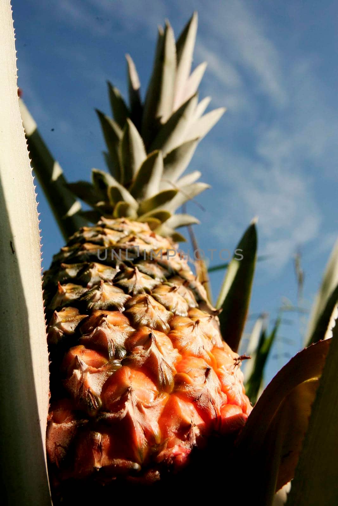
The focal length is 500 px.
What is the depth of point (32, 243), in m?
0.244
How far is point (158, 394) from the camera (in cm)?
27.6
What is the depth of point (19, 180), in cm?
24.1
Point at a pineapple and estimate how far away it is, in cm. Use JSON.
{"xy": [139, 297], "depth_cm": 33.1}
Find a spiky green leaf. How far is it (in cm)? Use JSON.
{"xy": [238, 288], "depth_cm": 39.6}
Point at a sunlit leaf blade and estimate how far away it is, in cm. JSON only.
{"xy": [280, 421], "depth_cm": 25.3}
